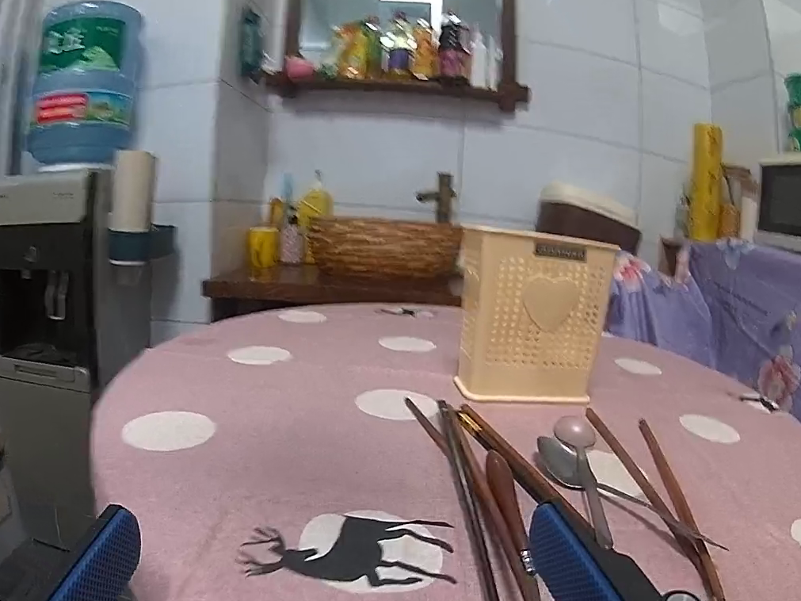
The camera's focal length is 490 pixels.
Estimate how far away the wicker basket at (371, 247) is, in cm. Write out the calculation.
True span ~ 12.7 cm
Edge pixels: (383, 277), (385, 220)
Apparent span = sqrt((385 - 383)**2 + (277 - 220)**2) = 57 px
Distance from the camera = focal length * true span / apparent span = 490 * 12.7 / 57 = 109.2 cm
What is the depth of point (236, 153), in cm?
118.2
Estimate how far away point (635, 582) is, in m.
0.07
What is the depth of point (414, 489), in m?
0.29
